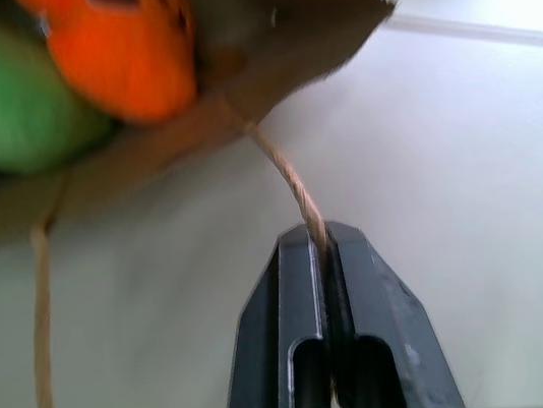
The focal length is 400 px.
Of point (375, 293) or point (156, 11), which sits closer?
point (375, 293)

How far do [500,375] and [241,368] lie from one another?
108mm

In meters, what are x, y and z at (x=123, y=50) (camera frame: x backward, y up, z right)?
(-0.157, 0.060, -0.057)

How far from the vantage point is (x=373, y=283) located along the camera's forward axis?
0.068 metres

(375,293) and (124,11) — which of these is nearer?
(375,293)

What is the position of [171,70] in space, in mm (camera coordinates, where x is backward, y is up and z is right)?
(-166, 55, -41)

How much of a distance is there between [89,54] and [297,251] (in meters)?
0.124

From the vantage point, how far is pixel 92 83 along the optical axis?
155mm

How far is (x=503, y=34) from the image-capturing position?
0.669 ft

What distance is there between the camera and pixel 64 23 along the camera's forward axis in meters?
0.152

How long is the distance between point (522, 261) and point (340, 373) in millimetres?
114

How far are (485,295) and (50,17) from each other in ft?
0.627

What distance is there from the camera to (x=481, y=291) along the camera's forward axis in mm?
141

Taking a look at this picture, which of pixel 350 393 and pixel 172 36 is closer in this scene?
pixel 350 393

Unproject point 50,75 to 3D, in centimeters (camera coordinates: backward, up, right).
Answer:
(-15.4, 4.9, -8.4)

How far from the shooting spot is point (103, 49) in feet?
0.505

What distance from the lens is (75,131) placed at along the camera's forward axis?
16.2 centimetres

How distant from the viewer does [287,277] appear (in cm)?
7.2

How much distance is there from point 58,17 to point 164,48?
0.039m

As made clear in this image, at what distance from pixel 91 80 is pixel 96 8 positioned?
2.8 centimetres

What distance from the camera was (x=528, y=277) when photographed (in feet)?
0.463
